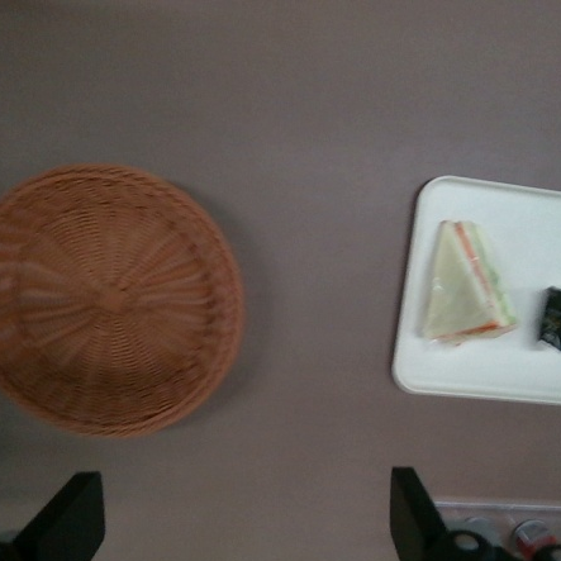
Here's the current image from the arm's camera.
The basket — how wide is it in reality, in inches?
11.4
